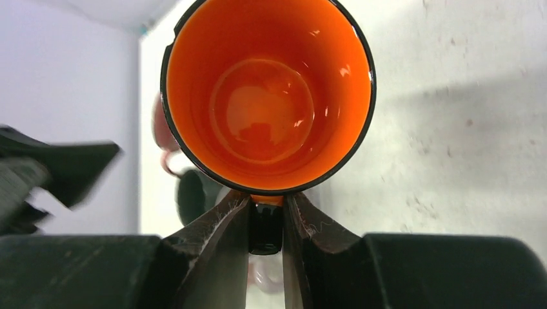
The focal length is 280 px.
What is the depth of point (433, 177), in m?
0.254
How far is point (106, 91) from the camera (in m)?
0.789
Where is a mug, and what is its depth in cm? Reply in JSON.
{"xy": [268, 80], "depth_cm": 14.8}
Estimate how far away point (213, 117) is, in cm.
14.4
